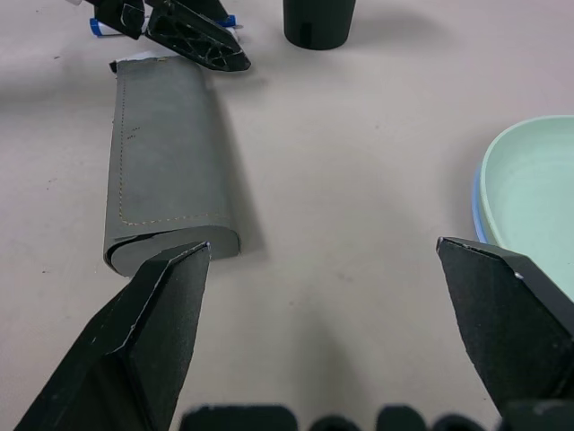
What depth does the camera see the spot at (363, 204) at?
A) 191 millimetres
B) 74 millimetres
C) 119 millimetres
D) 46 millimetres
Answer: A
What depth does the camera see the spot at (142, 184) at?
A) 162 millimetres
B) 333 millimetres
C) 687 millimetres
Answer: A
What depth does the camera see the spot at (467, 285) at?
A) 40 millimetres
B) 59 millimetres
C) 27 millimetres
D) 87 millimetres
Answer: D
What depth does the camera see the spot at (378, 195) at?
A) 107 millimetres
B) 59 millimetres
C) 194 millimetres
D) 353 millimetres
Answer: C
